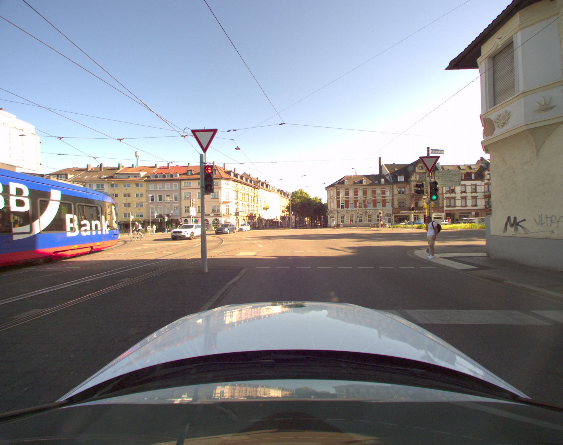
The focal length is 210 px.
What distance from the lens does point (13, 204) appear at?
24.9 ft

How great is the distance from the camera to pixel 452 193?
56.9m

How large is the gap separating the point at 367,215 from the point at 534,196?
173ft

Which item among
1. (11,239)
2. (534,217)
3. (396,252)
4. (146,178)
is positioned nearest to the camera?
(534,217)

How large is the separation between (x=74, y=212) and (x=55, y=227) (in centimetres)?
135

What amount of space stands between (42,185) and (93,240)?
3.35 m

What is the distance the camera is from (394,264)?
7353 millimetres

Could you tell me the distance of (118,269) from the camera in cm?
703

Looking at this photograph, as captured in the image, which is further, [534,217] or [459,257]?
[459,257]

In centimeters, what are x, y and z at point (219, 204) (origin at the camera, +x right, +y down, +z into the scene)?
(-1788, -451, 5747)

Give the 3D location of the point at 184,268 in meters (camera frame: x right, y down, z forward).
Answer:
(-3.26, 1.52, 6.80)

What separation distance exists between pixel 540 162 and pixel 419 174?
2472 inches

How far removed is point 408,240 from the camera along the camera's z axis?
15.4 metres

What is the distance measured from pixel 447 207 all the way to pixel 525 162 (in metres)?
62.3

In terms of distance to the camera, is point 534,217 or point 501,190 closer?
point 534,217

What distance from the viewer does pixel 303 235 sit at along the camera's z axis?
2257 cm

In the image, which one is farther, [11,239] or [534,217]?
[11,239]

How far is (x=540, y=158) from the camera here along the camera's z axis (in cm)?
602

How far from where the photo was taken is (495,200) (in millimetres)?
7410

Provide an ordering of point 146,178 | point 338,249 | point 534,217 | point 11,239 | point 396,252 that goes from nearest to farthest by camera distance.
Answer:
point 534,217 → point 11,239 → point 396,252 → point 338,249 → point 146,178

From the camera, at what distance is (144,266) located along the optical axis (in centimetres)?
723

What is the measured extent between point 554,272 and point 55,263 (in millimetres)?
16424

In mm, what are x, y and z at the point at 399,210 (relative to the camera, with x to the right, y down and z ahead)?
(30883, -2888, 57147)
